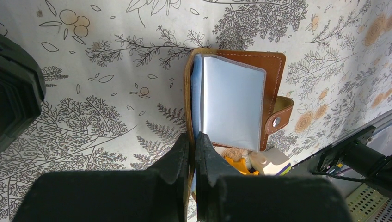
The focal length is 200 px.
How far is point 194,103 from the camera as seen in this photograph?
5.31 inches

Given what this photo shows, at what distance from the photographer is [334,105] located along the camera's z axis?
0.36 m

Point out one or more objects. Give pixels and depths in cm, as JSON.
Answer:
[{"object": "card holder", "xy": [231, 101], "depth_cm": 15.7}]

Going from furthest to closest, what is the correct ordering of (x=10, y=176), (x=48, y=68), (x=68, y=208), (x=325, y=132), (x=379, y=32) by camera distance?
(x=325, y=132) → (x=379, y=32) → (x=10, y=176) → (x=48, y=68) → (x=68, y=208)

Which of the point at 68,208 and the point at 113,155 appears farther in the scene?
the point at 113,155

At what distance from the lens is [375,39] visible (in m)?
0.32

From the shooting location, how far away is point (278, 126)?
0.18 meters

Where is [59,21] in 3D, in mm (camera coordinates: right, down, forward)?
(-85, -57, 122)

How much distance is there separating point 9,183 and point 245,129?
7.54 inches

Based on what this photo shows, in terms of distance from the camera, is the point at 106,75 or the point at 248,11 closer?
the point at 106,75

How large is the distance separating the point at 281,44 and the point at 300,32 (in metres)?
0.03

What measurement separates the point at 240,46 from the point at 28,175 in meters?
0.21

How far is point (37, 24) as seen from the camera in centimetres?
11.8

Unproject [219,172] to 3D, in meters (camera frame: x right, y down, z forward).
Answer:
(0.009, 0.023, 0.077)

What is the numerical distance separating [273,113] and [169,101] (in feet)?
0.31

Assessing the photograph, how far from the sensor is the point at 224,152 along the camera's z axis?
0.865 feet

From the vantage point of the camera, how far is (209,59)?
0.14m

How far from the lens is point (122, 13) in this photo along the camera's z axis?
136mm
